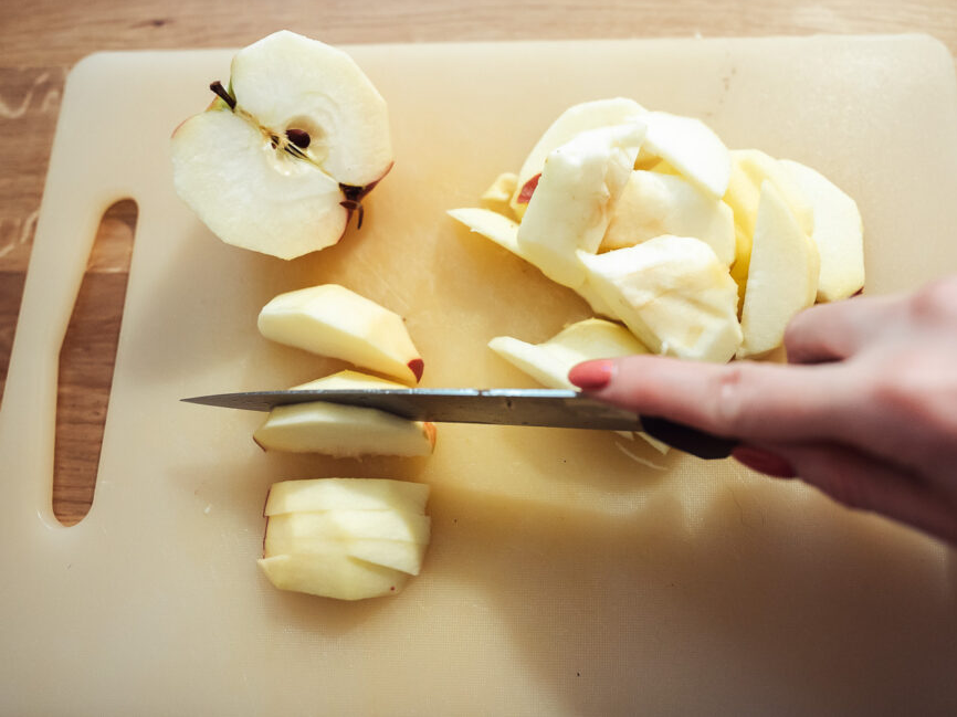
how far away is the kitchen knife located at (488, 411) from the camera in this shot
Round it.
30 cm
So how far away from us is the apple half located at (284, 148) in this picture? Round it.
33 cm
Depth estimate for pixel (628, 28), please. Round it.
39 cm
Looking at this photo, what's the depth of the sliced apple chunk located at (776, 275)? Round it.
31 cm
How much is the distance from the apple half located at (284, 148) to the sliced apple chunk located at (776, 275)? Round it.
18 cm
Is it more than 66 cm from the camera to pixel (159, 403)? Reply YES or NO.
NO
